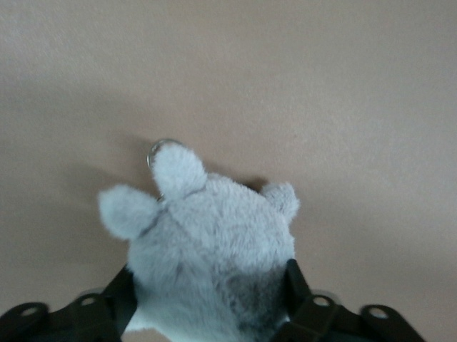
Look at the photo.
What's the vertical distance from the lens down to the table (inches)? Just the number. 6.7
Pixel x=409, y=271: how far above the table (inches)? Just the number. 0.0
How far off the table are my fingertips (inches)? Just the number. 0.8
